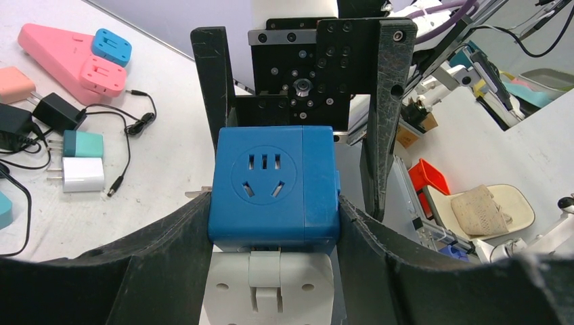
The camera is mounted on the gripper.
In camera coordinates, pixel column 93, row 191 has a depth of 383 millimetres.
Judging by eye, pixel column 159, row 282 is 83 millimetres from the camera.
Of pixel column 223, row 133 and pixel column 277, row 24, the one with the larger depth is pixel column 277, row 24.
In camera coordinates, pixel column 536, row 147 has a depth of 2063 millimetres.
